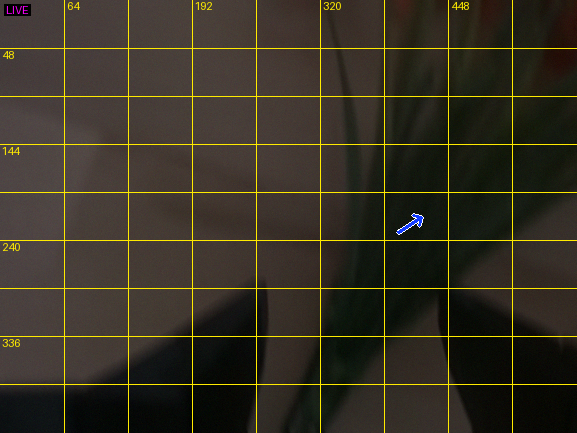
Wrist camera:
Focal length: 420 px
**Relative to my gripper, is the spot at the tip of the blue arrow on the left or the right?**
right

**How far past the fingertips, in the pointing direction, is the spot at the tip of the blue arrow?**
0.6 inches

